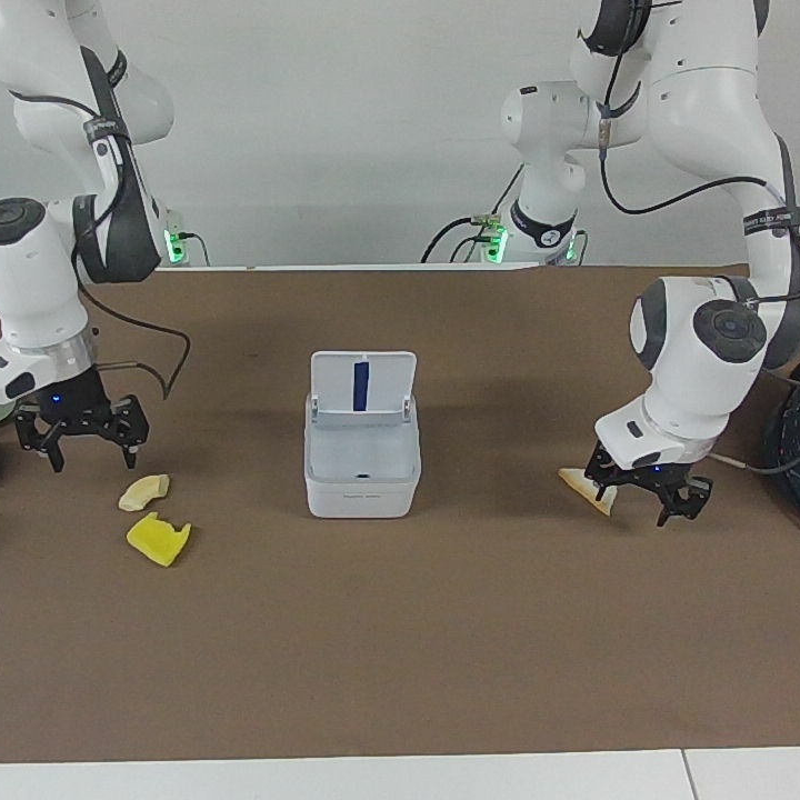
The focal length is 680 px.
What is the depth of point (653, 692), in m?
0.825
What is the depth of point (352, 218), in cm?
195.6
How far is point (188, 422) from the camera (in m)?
1.042
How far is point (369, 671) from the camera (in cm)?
83.6
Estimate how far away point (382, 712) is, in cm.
80.9
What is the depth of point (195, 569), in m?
0.904
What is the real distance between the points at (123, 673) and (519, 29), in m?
1.518
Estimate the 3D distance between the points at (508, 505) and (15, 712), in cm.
67.9
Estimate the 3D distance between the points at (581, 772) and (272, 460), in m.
0.553
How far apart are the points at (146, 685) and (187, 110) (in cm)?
135.7
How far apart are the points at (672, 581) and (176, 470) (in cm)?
70.1
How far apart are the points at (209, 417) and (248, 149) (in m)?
0.979
